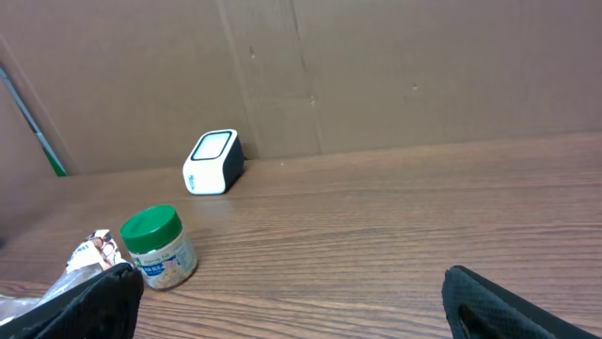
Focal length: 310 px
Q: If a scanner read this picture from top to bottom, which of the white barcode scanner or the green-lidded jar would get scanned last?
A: the green-lidded jar
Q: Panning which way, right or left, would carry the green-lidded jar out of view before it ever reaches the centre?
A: right
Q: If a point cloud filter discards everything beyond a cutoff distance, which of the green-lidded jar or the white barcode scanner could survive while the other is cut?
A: the green-lidded jar
